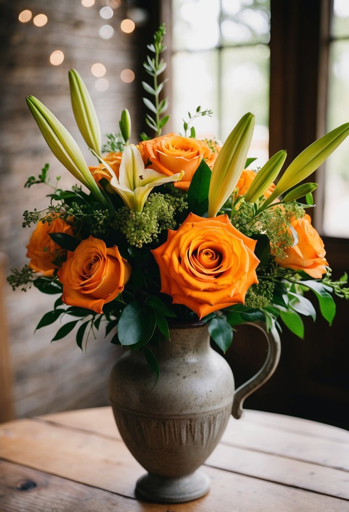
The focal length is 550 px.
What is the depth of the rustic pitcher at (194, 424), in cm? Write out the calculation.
Endpoints: (194, 325), (194, 500)
Physical size ≈ 28.8 cm
Size in pixels = 500 - 325 = 175 px
Depth = focal length · physical size / size in pixels = 550 · 28.8 / 175 = 90.5 cm
